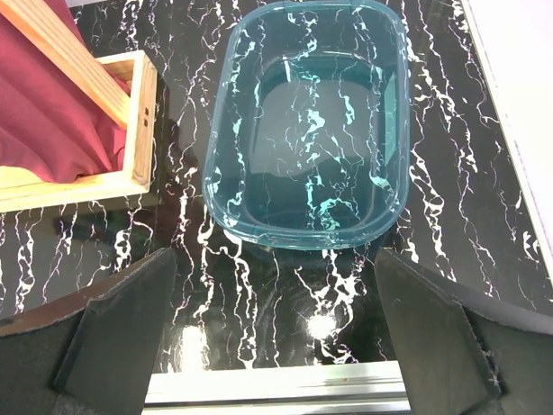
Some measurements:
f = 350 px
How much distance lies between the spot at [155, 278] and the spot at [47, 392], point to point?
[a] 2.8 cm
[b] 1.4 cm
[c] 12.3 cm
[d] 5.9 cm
d
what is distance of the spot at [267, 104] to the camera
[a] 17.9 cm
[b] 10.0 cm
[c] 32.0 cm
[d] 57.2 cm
d
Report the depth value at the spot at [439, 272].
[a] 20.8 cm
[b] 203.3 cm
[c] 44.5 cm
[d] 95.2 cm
c
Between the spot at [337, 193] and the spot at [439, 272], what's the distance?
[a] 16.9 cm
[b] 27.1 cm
a
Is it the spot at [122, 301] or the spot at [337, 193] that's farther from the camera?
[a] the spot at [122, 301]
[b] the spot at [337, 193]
b
